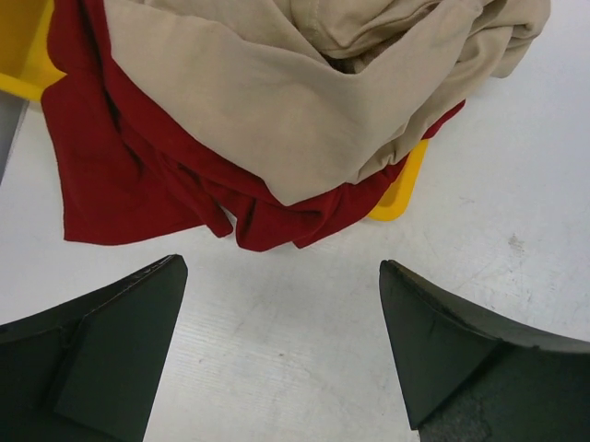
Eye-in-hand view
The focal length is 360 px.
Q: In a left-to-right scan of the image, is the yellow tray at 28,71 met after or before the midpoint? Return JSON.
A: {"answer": "before"}
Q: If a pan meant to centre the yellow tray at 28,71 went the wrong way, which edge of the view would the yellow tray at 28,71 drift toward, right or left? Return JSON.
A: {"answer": "left"}
